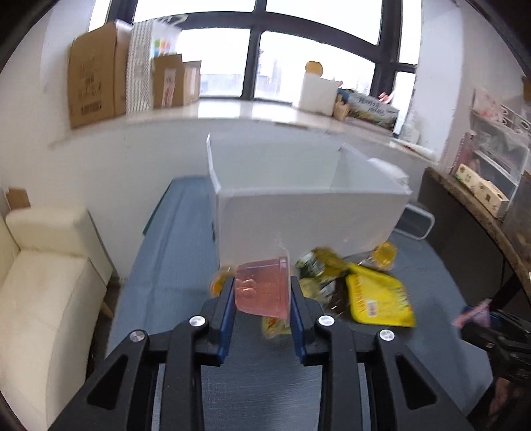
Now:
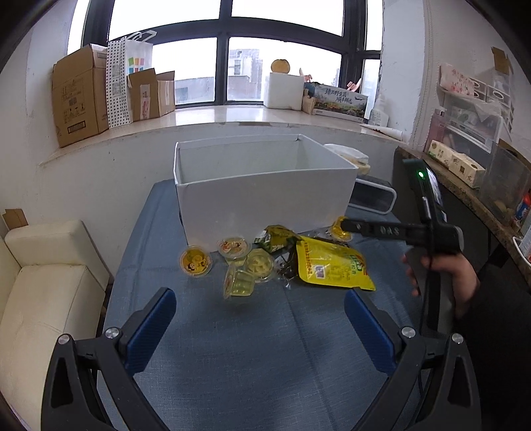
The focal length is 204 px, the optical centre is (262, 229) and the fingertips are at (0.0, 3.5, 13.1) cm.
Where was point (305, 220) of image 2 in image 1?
[349, 243]
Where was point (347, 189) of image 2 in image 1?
[396, 215]
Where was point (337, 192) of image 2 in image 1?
[385, 217]
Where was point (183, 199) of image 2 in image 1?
[224, 210]
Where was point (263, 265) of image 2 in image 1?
[309, 297]
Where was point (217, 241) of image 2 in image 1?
[256, 261]
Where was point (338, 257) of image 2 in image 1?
[387, 292]
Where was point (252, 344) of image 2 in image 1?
[296, 390]
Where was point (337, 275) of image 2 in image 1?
[386, 313]
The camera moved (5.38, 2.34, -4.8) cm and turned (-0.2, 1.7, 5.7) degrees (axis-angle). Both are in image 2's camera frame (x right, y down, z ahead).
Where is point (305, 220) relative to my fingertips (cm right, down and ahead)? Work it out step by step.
In image 1: (349, 243)
Lens distortion: too large to triangulate
Depth by eye ≈ 33.2 cm
Right of the camera = (x − centre x) × depth / focal length = (305 − 262) × 33.2 / 204 = 7.0 cm
Down from the camera = (y − centre y) × depth / focal length = (220 − 229) × 33.2 / 204 = -1.5 cm
From the fingertips = (right, down, depth) − fingertips = (7.0, -1.5, 33.2) − (0.0, 3.5, 13.1) = (7.0, -5.0, 20.1) cm
Between the fingers? no
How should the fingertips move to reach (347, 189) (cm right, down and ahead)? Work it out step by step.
In image 1: (396, 215)
Lens distortion: too large to triangulate
Depth by eye ≈ 32.5 cm
Right of the camera ≈ 14.8 cm
Down from the camera ≈ -6.8 cm
From the fingertips = (right, down, depth) − fingertips = (14.8, -6.8, 32.5) − (0.0, 3.5, 13.1) = (14.8, -10.3, 19.4) cm
Between the fingers? no
